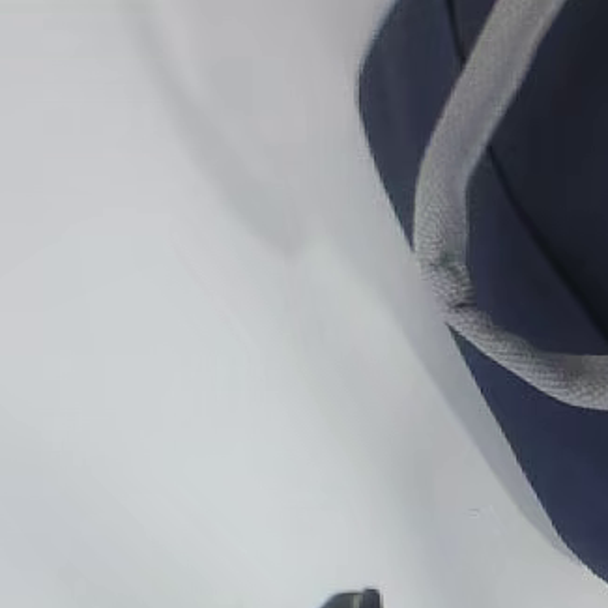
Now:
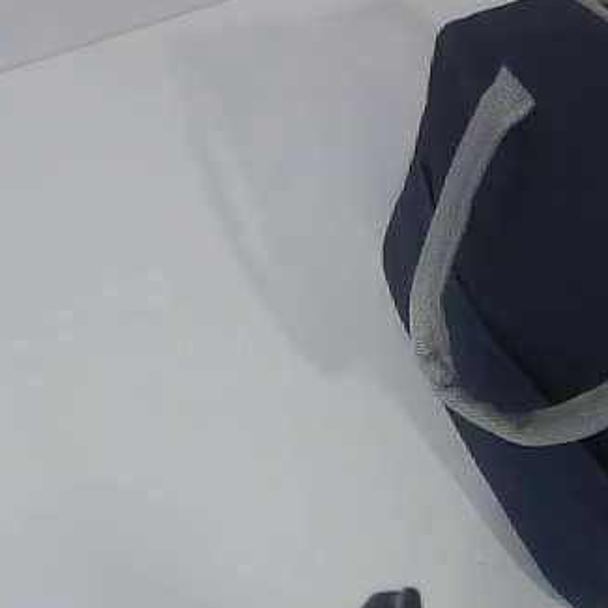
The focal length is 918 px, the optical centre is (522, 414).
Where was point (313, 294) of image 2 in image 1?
[262, 138]
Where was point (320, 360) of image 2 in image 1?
[273, 232]
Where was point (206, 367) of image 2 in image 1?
[115, 233]
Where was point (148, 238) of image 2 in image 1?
[28, 39]
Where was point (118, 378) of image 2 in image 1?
out of view
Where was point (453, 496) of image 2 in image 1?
[444, 423]
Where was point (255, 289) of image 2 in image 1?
[181, 124]
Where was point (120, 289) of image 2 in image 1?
out of view
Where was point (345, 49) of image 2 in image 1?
out of view
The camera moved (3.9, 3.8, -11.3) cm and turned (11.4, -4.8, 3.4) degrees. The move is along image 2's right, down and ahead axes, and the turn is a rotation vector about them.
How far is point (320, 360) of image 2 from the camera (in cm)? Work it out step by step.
In image 1: (273, 232)
Lens distortion: small
Without the rotation = (273, 232) rotated by (-11.4, 4.8, -3.4) degrees = (353, 431)
Parallax in y = 431 - 360 = 71 px
Pixels from centre = 431 - 414 = 17 px
Depth = (focal length × move down - pixels from centre × move ahead) / parallax = (918 × 3.8 - 17 × (-11.3)) / 71 = (3488.4 - (-192.1)) / 71 = 3680.5 / 71 = 51.8 cm
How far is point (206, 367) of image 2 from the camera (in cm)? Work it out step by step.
In image 1: (115, 233)
Lens distortion: small
Without the rotation = (115, 233) rotated by (-11.4, 4.8, -3.4) degrees = (206, 442)
Parallax in y = 442 - 367 = 75 px
Pixels from centre = 442 - 414 = 28 px
Depth = (focal length × move down - pixels from centre × move ahead) / parallax = (918 × 3.8 - 28 × (-11.3)) / 75 = (3488.4 - (-316.4)) / 75 = 3804.8 / 75 = 50.7 cm
